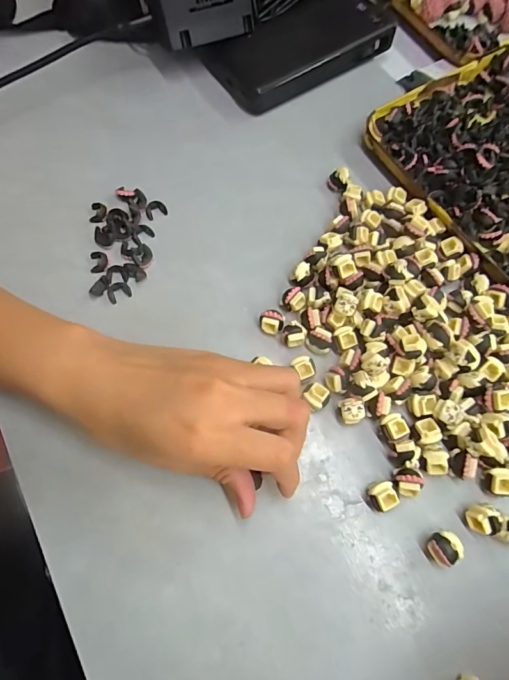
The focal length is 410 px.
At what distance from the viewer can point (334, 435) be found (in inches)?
9.87

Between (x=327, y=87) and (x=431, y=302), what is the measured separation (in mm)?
240

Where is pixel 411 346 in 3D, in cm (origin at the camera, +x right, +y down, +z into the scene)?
(9.4, 0.4, 24.5)

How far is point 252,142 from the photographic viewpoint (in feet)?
1.13

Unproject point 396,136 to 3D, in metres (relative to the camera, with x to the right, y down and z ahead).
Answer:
(0.114, -0.163, 0.329)

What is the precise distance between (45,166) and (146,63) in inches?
5.56

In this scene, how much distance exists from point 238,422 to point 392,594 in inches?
5.06

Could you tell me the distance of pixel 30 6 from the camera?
0.40 meters

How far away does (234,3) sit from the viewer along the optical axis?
0.33 meters

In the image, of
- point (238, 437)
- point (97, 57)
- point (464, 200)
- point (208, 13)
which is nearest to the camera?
point (238, 437)

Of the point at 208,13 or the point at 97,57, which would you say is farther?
the point at 97,57

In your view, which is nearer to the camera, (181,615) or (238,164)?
(181,615)

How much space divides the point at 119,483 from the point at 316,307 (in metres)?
0.16

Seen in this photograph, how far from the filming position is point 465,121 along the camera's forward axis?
33.4cm

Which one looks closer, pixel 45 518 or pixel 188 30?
pixel 45 518

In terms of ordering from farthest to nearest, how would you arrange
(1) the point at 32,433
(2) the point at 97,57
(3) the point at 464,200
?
(2) the point at 97,57 > (3) the point at 464,200 > (1) the point at 32,433

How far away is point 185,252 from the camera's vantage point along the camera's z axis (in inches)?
11.80

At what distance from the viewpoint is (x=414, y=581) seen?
0.22 m

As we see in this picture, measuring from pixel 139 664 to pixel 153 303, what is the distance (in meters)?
0.21

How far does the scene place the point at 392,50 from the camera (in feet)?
1.27

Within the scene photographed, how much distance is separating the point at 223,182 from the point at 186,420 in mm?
212

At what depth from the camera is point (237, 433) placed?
0.641 feet

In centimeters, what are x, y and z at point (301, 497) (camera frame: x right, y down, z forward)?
(2.7, 9.1, 23.9)
